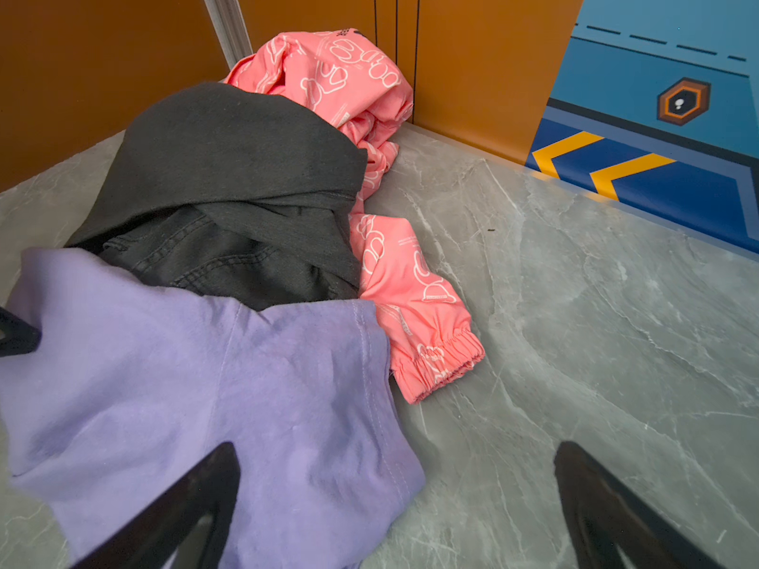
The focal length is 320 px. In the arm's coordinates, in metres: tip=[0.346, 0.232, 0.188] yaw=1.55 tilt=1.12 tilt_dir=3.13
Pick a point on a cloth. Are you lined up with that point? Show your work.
Cloth: pixel (173, 394)
Going straight down, the gripper lands at: (396, 502)
Gap right in the image ~ -0.146 m
Gap up in the image ~ 0.054 m
Image right, in the arm's axes = (cos(yaw), sin(yaw)) = (cos(1.55), sin(1.55)) = (0.021, 1.000)
Image up, in the arm's axes = (-sin(yaw), cos(yaw)) = (-1.000, 0.021)
Move = gap right * image right + gap up * image up = -0.146 * (0.021, 1.000) + 0.054 * (-1.000, 0.021) = (-0.057, -0.145) m
Goal = tip + move = (0.346, 0.232) + (-0.057, -0.145) = (0.289, 0.087) m
Distance to move = sqrt((-0.057)**2 + (-0.145)**2) = 0.156 m
Lined up (within 0.02 m)? 0.156 >= 0.02, so no
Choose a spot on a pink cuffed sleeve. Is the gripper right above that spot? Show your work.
Pink cuffed sleeve: pixel (425, 345)
Going straight down, the gripper lands at: (396, 502)
Gap right in the image ~ 0.027 m
Gap up in the image ~ 0.110 m
Image right, in the arm's axes = (cos(yaw), sin(yaw)) = (cos(1.55), sin(1.55)) = (0.021, 1.000)
Image up, in the arm's axes = (-sin(yaw), cos(yaw)) = (-1.000, 0.021)
Move = gap right * image right + gap up * image up = 0.027 * (0.021, 1.000) + 0.110 * (-1.000, 0.021) = (-0.109, 0.029) m
Goal = tip + move = (0.346, 0.232) + (-0.109, 0.029) = (0.237, 0.261) m
Distance to move = sqrt((-0.109)**2 + 0.029**2) = 0.113 m
Lined up (within 0.02 m)? 0.113 >= 0.02, so no
